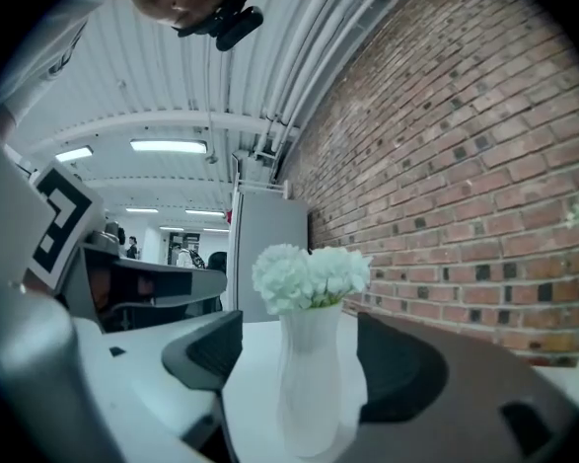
Need to know the nearer one: the spot at pixel (286, 186) or the spot at (255, 369). the spot at (255, 369)
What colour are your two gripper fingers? They are black.
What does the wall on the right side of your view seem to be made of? It seems to be made of bricks.
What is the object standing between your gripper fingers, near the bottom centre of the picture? A vase of flowers
So how far away from us is the spot at pixel (273, 145) in this picture? Roughly is fine. Don't use digits. one hundred eighty-two centimetres
how far behind the spot at pixel (421, 221), depth-wise, is the spot at pixel (306, 228)? Roughly is fine. Don't use digits. seventy-two centimetres
At what distance from the camera does the spot at pixel (390, 255) appear? Roughly is fine. Don't use digits. fifty centimetres
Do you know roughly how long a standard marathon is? About 42 kilometres
